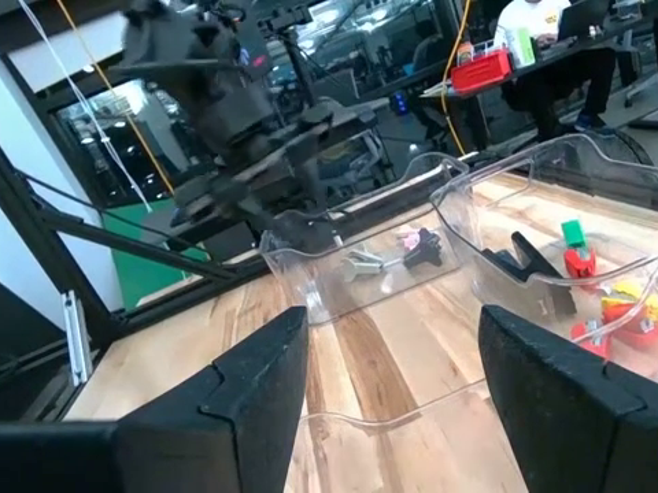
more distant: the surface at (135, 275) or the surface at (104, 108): the surface at (104, 108)
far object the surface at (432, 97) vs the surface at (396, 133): the surface at (396, 133)
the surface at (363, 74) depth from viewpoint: 3.67 metres
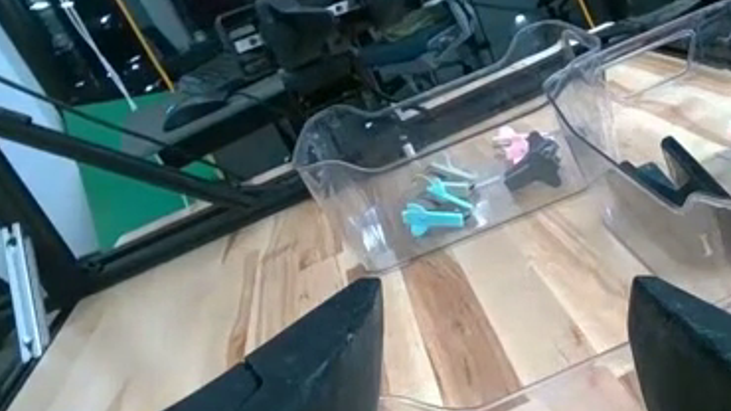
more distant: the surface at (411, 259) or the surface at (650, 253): the surface at (411, 259)
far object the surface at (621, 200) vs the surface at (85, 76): the surface at (85, 76)
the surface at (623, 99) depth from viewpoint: 0.62 metres
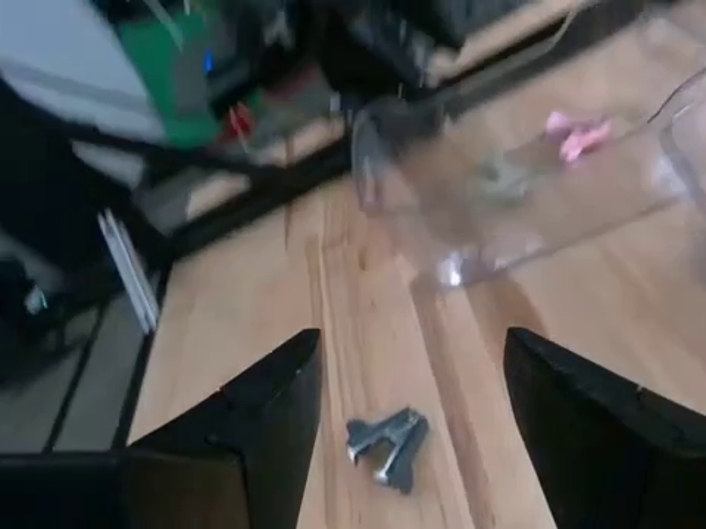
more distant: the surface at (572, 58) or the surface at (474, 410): the surface at (572, 58)
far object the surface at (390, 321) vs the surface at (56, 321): the surface at (56, 321)
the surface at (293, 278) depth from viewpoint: 0.52 metres
